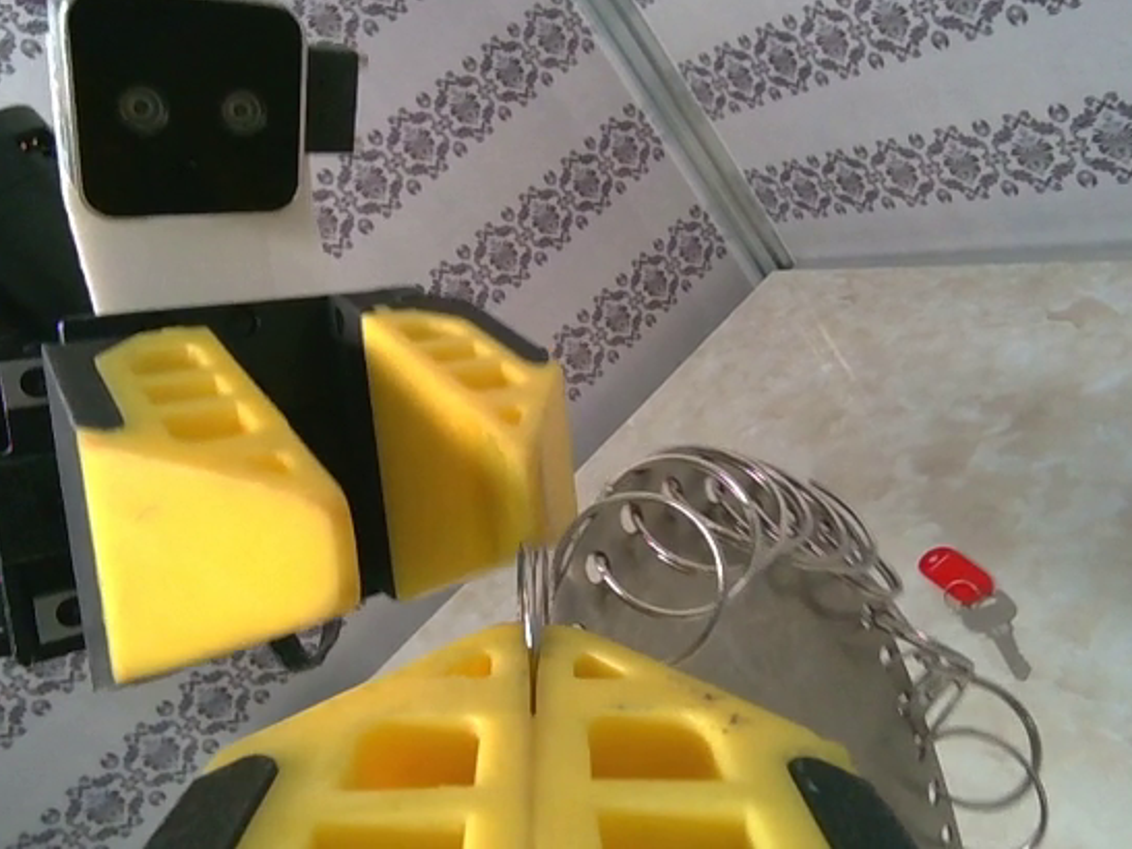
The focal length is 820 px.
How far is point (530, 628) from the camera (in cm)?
8.8
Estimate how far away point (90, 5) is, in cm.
14.0
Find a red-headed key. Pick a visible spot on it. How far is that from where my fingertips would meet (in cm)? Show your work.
Where the fingertips would meet: pixel (537, 668), depth ≈ 9.3 cm
Red-headed key: pixel (957, 576), depth ≈ 43.7 cm
Ahead = object depth - fingertip depth = 43.7 - 9.3 = 34.4 cm
Right of the fingertips ≈ 22.9 cm
Down from the fingertips ≈ 8.1 cm
Total distance = √(ahead² + right² + down²) = √(34.4² + 22.9² + 8.1²) = 42.1 cm
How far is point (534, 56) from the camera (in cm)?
81.0
